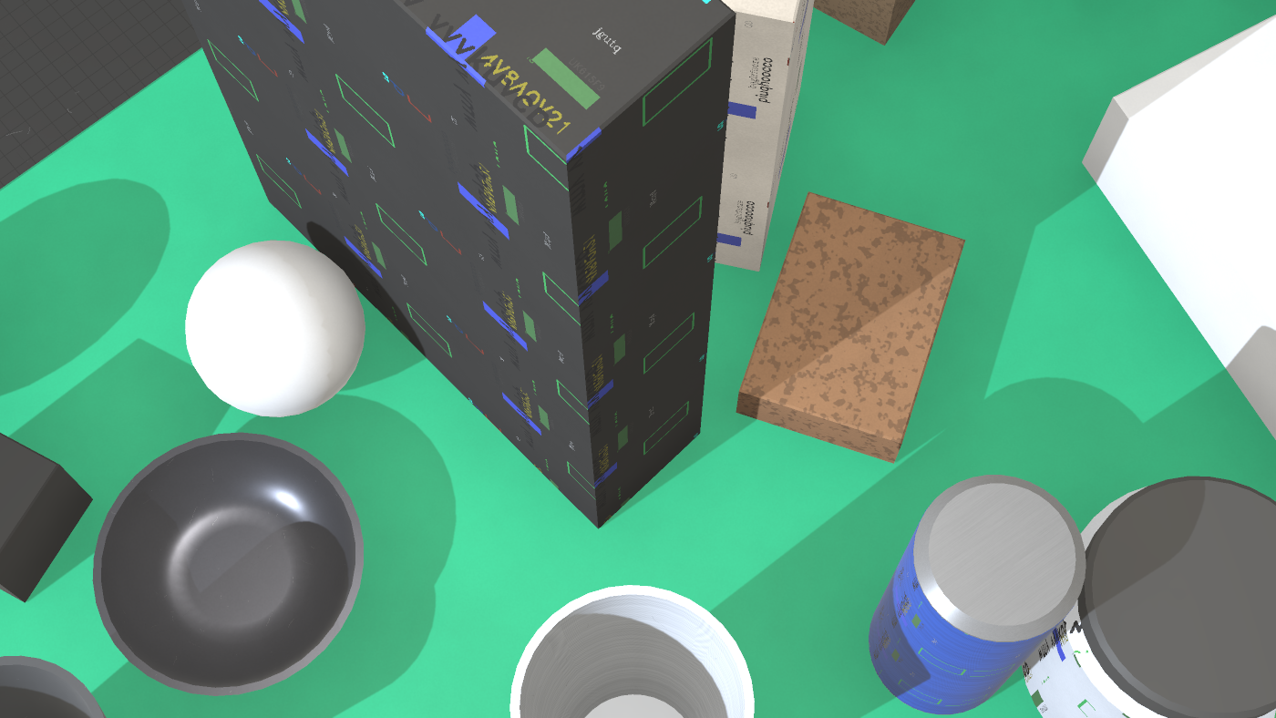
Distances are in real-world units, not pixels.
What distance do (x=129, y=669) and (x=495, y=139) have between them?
333 mm

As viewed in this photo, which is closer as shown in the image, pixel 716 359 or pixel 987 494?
pixel 987 494

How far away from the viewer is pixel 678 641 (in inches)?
24.64

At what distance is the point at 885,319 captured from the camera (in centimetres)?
72.2

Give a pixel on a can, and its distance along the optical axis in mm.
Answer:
(975, 592), 575 mm

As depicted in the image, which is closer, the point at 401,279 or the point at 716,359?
the point at 401,279

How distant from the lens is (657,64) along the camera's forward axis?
436mm

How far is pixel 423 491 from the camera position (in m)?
0.726

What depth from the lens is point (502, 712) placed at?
0.696 meters

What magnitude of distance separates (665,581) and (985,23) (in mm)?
277

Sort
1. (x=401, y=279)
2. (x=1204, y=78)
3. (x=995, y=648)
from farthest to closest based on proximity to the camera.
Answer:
(x=1204, y=78), (x=401, y=279), (x=995, y=648)

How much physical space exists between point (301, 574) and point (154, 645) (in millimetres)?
59

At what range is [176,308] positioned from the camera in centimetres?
75.3

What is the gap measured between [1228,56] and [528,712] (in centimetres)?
37.0

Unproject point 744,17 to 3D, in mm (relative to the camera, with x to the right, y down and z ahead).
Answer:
(33, -105, 581)

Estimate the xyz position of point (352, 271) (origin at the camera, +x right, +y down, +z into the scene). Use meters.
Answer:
(-0.111, -0.034, 0.735)

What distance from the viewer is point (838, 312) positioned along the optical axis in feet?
2.373

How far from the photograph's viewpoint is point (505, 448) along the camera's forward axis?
0.732 m
